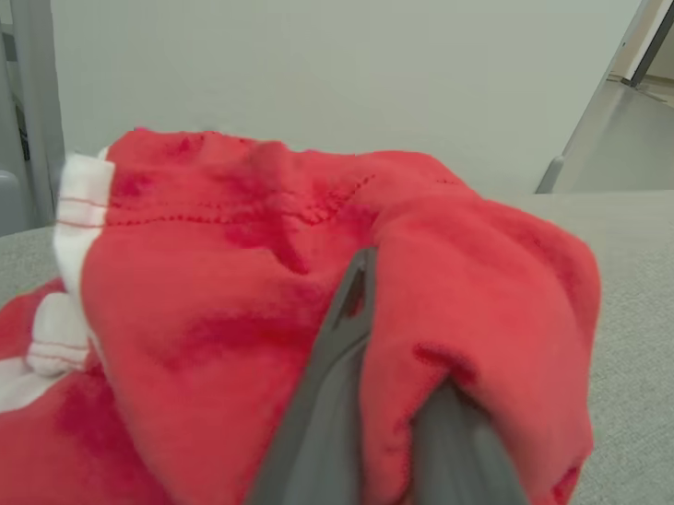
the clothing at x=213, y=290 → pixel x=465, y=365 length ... 2.2 in
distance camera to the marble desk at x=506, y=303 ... no marble desk visible
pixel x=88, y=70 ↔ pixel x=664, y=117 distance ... 129.7 in
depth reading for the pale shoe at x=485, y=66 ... not found
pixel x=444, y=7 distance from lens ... 24.4 in
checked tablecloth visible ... no
